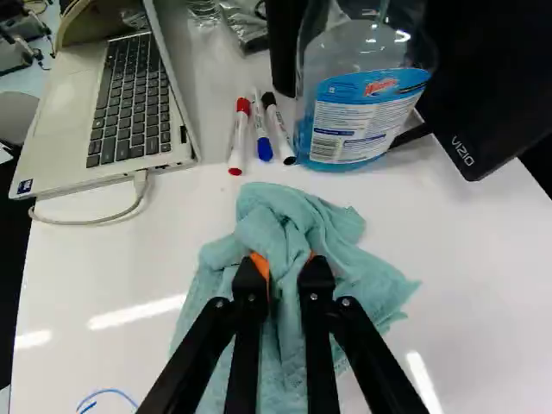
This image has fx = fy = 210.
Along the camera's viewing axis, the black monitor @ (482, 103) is 16.7 centimeters out.
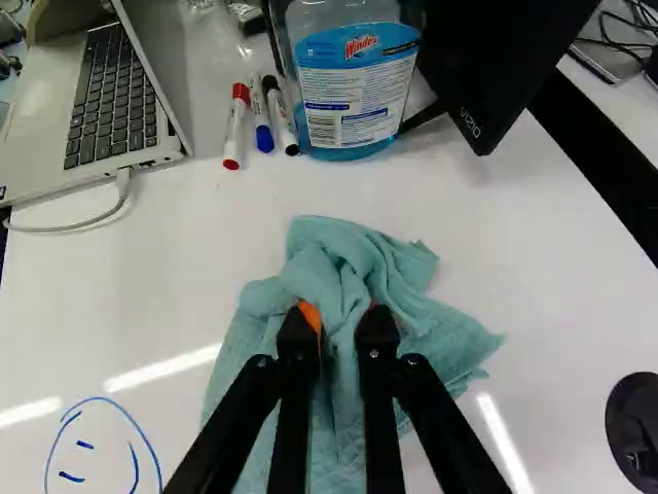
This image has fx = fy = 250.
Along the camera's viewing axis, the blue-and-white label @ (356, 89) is 19.4 centimeters out.
